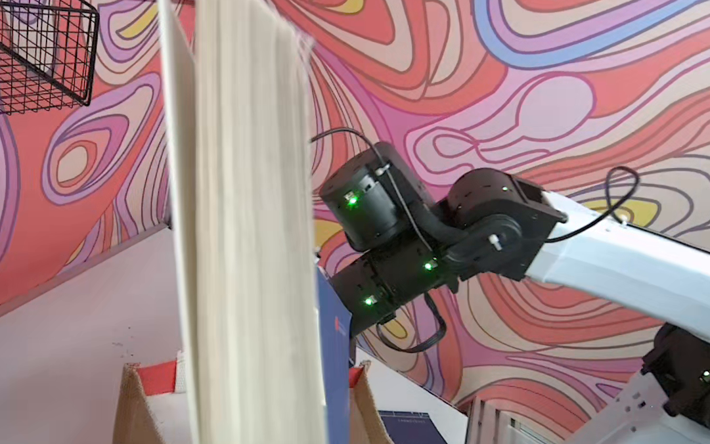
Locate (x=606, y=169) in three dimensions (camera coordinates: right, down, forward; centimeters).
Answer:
(34.4, -6.4, 69.8)

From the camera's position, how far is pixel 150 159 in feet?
2.734

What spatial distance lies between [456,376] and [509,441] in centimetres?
13.2

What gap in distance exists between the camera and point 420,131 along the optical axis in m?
0.757

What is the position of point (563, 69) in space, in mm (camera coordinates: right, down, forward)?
(274, -190, 677)

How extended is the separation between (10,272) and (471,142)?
750mm

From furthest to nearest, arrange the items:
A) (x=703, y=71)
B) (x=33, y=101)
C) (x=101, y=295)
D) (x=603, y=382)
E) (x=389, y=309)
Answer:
(x=603, y=382), (x=101, y=295), (x=703, y=71), (x=33, y=101), (x=389, y=309)

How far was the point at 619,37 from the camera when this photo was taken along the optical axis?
25.58 inches

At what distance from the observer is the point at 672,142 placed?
0.668 m

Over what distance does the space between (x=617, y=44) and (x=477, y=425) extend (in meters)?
0.590

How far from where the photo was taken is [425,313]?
857 millimetres

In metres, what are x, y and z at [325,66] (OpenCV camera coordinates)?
(-0.058, -0.245, 0.774)

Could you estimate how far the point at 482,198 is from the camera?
377mm

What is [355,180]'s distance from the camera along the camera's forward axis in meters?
0.369

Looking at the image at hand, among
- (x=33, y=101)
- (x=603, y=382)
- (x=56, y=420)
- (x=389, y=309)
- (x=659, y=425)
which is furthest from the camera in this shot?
(x=603, y=382)

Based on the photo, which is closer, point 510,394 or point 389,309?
point 389,309

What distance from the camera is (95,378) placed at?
1.843ft

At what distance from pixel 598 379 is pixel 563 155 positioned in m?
0.364

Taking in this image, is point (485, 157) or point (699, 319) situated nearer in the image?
point (699, 319)

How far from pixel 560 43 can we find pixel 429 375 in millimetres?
570

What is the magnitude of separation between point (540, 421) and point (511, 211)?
64.4cm

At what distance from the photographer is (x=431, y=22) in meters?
0.706

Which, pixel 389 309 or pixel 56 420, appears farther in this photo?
pixel 56 420
